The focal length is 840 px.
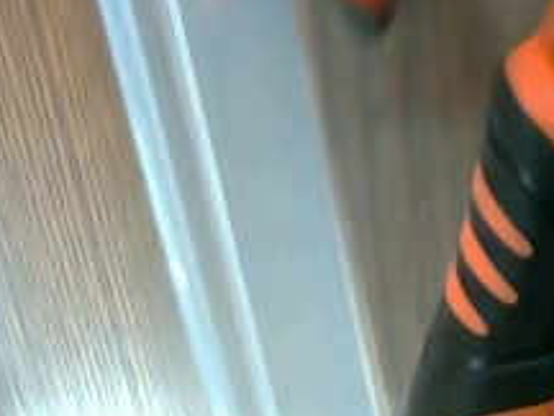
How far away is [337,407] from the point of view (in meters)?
0.261

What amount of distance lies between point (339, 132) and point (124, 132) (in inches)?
2.34

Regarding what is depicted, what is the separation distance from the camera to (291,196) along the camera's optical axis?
9.54 inches

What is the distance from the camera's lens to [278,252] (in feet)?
0.814

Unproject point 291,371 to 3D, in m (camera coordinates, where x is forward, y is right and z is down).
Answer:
(0.259, 0.006, 0.049)

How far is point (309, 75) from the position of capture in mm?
231

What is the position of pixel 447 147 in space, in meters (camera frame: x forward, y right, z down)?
(0.232, 0.049, -0.017)

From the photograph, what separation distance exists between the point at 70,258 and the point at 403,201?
9.7 centimetres

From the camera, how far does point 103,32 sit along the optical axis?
0.773 feet

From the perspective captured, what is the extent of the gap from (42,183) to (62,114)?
0.069 feet

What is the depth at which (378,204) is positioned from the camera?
23.9cm

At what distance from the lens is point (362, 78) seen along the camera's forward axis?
230 mm

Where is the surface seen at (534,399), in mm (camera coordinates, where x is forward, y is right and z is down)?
(73, 23, 17)

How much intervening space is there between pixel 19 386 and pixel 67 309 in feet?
0.099

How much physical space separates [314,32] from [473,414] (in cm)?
16.7

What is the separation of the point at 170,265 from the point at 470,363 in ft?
0.609

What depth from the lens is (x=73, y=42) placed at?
0.238 metres

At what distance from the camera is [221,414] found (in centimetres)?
26.6
